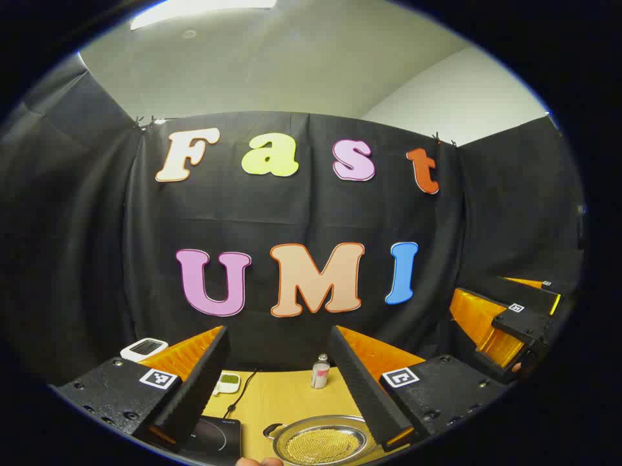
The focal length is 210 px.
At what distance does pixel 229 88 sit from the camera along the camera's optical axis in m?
1.42

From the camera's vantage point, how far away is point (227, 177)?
714 mm

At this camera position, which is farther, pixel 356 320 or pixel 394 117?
pixel 394 117

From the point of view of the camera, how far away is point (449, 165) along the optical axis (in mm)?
783

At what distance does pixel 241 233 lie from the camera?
71.5 centimetres

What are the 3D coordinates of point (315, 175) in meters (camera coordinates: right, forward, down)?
(0.023, 0.758, -0.248)

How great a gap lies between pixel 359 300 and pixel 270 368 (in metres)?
0.52

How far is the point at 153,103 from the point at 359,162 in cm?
213.1

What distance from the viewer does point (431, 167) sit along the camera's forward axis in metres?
0.81

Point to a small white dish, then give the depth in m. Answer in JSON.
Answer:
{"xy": [229, 382], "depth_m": 0.535}

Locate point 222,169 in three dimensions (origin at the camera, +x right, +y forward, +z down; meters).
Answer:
(-0.332, 0.712, -0.280)

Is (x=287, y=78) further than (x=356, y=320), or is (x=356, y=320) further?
(x=287, y=78)

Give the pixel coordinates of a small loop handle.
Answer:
[271, 429]

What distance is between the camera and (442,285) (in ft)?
2.37

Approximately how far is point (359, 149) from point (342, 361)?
2.838 feet

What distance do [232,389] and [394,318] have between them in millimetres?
706

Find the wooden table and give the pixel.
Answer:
(279,399)

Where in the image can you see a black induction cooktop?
[214, 440]

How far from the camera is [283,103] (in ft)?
5.93

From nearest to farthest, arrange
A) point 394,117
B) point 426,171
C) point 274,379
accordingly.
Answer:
point 274,379
point 426,171
point 394,117

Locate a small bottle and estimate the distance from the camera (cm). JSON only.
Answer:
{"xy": [320, 373], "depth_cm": 57.3}

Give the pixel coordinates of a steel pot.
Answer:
(322,444)

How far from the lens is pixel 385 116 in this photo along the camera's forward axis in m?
1.79
